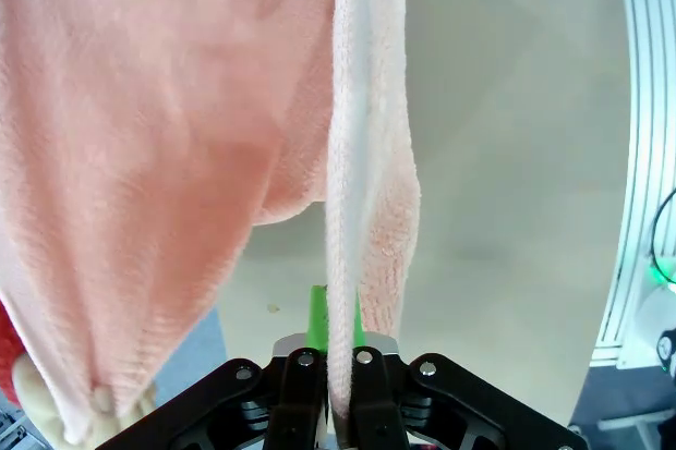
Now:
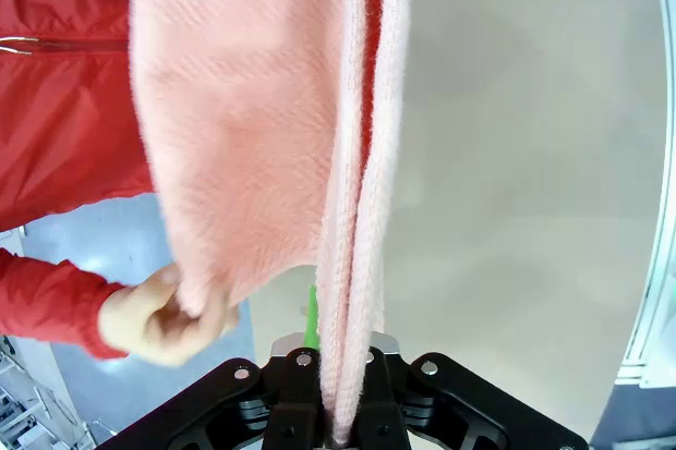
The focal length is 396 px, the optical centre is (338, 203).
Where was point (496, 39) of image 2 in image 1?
[450, 27]
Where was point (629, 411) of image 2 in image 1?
[609, 390]
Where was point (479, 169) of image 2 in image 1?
[436, 159]
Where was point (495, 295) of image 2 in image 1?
[460, 284]
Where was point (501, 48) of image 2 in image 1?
[455, 36]
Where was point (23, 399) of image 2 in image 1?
[11, 410]
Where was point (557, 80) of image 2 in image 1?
[514, 65]
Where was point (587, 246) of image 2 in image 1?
[551, 232]
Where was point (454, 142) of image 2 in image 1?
[410, 133]
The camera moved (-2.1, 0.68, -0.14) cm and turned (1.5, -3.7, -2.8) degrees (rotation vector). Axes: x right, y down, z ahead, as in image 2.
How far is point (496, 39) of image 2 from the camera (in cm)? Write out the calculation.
Match in image 1: (450, 27)
Lens distortion: too large to triangulate
Estimated depth ≈ 42.8 cm
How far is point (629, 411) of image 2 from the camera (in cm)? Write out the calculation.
Match in image 1: (609, 390)
Lens distortion: too large to triangulate
Estimated depth ≈ 130.6 cm
